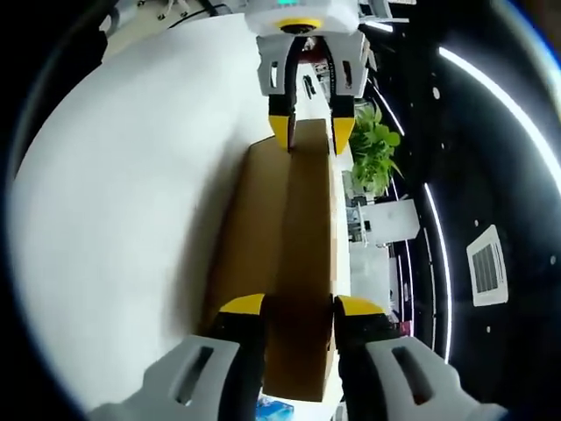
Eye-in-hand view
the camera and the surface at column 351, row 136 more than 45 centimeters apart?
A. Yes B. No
A.
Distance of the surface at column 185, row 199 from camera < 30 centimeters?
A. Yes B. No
A.
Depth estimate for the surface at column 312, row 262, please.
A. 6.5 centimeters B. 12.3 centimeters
B.
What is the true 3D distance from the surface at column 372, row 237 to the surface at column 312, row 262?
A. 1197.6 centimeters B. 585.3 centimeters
B.
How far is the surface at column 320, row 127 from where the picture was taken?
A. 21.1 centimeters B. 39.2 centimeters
A.
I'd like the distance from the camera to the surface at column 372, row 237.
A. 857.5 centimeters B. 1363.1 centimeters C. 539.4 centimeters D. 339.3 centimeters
C.
